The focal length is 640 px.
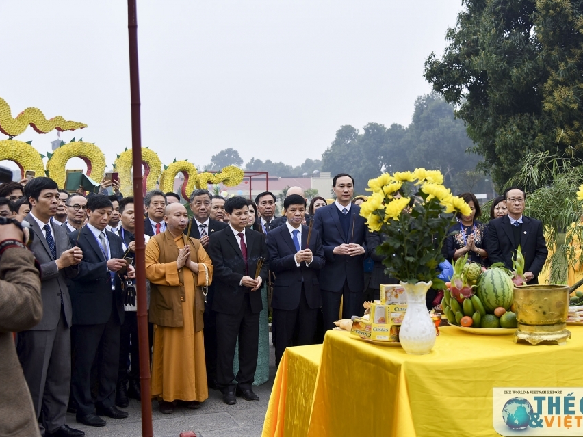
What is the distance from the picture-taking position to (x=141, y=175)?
269 cm

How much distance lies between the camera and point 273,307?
19.9 ft

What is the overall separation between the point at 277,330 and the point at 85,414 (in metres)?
1.86

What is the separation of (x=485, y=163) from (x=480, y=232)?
11800 millimetres

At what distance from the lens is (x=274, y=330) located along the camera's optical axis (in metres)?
6.50

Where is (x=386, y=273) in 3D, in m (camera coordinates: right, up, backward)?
(0.41, -0.23, -2.73)

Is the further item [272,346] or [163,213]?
[272,346]

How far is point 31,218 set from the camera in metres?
4.66

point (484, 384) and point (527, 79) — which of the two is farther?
point (527, 79)

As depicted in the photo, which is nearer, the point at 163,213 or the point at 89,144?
the point at 163,213

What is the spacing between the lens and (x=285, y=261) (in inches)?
234

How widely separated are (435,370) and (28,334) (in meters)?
3.12

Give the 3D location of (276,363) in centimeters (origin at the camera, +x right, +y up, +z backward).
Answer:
(-17, -157, -693)

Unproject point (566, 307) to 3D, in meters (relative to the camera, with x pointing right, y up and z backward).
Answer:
(1.23, -0.40, -2.84)

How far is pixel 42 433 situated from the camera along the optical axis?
15.5ft

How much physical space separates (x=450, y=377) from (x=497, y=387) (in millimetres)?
224

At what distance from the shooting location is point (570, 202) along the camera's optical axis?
709 centimetres

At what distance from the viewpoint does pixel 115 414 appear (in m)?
5.33

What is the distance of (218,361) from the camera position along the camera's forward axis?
5.84 m

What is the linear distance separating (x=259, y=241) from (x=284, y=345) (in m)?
1.01

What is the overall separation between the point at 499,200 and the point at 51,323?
4.46 meters

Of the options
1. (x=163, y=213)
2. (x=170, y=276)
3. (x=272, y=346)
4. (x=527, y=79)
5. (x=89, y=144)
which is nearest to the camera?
(x=170, y=276)

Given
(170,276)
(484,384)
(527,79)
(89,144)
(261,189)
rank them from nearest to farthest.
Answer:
(484,384)
(170,276)
(89,144)
(527,79)
(261,189)
